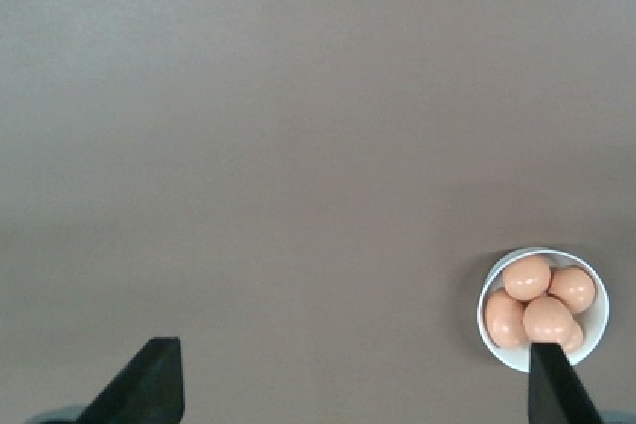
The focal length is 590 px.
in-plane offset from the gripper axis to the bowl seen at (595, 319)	Right: 8 inches, down: 6 inches.
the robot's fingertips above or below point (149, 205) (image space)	Below.
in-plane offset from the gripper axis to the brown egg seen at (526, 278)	Right: 5 inches, down: 4 inches.
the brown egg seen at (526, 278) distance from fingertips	15 inches.
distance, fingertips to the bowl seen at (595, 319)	17 inches.
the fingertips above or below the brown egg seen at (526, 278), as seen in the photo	Below.
